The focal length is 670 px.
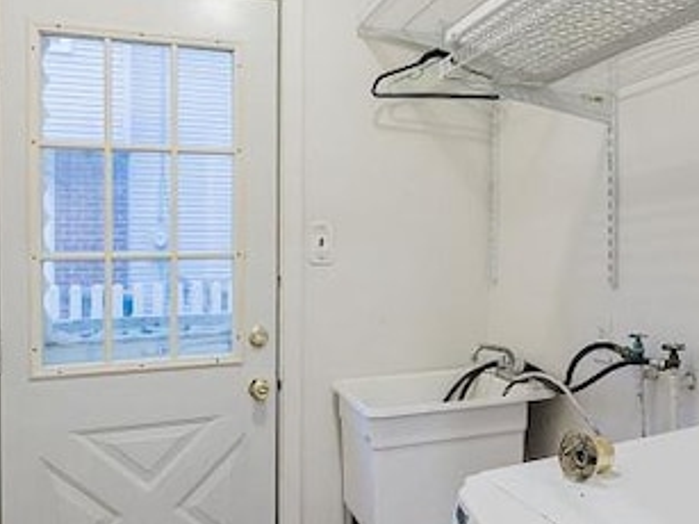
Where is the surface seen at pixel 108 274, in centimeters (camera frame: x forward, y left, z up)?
(201, 68, -5)

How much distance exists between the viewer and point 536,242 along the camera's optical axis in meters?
2.10

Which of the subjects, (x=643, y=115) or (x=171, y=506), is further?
(x=171, y=506)

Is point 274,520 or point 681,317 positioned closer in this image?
point 681,317

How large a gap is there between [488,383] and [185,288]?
999mm

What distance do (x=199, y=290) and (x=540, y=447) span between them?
3.77ft

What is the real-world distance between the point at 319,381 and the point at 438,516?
582 millimetres

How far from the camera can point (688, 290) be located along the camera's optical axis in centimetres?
148

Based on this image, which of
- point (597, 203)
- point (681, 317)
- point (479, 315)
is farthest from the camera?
point (479, 315)

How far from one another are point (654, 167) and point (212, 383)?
4.54 ft

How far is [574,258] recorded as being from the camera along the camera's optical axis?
1.90 meters

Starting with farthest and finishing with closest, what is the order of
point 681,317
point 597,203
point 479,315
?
point 479,315 > point 597,203 > point 681,317

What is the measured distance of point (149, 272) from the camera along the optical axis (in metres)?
2.04

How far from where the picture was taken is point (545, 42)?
148 centimetres

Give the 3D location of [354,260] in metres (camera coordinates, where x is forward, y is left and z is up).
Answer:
(2.21, -0.02, 0.00)

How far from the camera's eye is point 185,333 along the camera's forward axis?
2.06 m

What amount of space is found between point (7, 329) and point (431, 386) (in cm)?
126

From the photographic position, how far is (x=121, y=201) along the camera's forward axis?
203 cm

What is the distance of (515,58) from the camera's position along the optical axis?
5.25 ft

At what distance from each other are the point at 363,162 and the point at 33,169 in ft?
3.09

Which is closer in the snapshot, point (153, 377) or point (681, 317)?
point (681, 317)

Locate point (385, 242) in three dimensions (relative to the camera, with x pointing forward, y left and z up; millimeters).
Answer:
(2244, -129, 56)

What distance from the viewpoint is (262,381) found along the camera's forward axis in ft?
6.91
